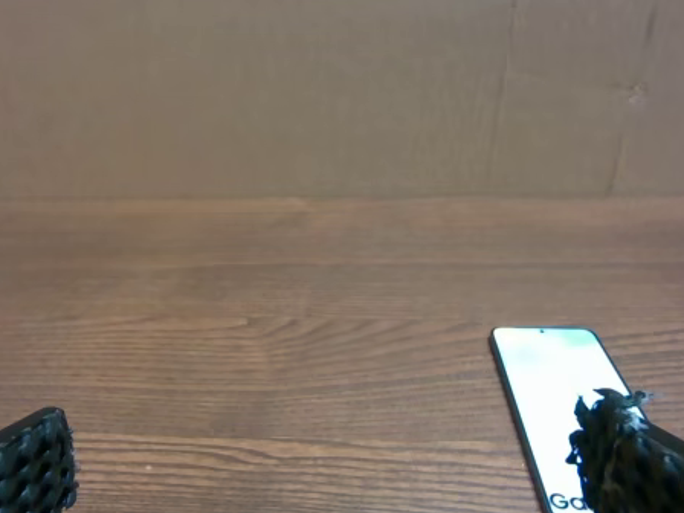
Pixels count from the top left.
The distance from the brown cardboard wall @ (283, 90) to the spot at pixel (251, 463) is 41.8 centimeters.
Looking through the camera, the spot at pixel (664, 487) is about 7.6 centimeters away.
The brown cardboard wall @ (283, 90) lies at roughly 56.6 centimeters from the camera.
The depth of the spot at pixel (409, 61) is 55.0 centimeters.
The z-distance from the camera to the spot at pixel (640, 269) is 46.6 centimeters.
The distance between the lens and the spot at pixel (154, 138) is 59.3 centimeters.
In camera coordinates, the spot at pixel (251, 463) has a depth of 28.5 centimeters.
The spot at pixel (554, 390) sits 32.5 centimeters from the camera.
